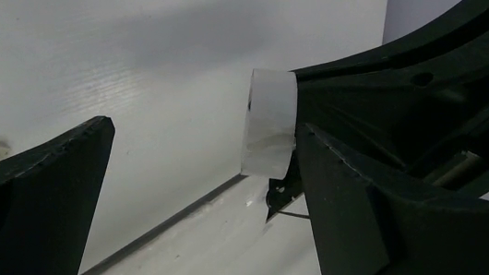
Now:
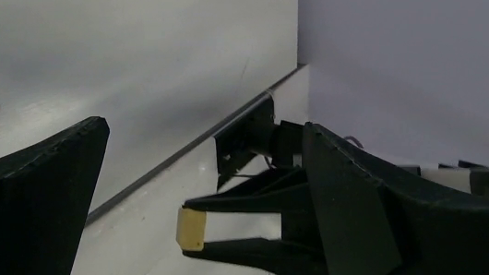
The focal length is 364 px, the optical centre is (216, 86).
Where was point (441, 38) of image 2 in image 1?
out of view
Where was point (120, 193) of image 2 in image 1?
[151, 230]
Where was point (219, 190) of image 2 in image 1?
[266, 224]
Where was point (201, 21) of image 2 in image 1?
[262, 39]
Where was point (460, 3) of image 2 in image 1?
out of view
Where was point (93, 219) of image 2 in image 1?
[117, 259]
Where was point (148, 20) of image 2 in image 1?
[195, 42]
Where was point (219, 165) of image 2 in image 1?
[269, 197]
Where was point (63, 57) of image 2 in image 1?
[89, 89]
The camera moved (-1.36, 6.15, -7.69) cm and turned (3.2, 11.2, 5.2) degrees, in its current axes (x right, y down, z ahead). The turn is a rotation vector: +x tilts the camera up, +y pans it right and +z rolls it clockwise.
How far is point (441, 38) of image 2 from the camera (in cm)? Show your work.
Same point in image 1: out of view, so can't triangulate
Depth by eye ≈ 70.2 cm
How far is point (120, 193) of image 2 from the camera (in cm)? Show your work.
Same point in image 1: (151, 230)
Lens distortion: small
Corrected for the turn = (151, 230) rotated by (-3.2, -11.2, -5.2) degrees = (87, 272)
Parallax in y = 272 - 193 = 79 px
Pixels from centre = 272 - 86 = 186 px
Depth = (focal length × move down - pixels from centre × move ahead) / parallax = (364 × 6.15 - 186 × (-7.69)) / 79 = (2238.6 - (-1430.34)) / 79 = 3668.94 / 79 = 46.4 cm
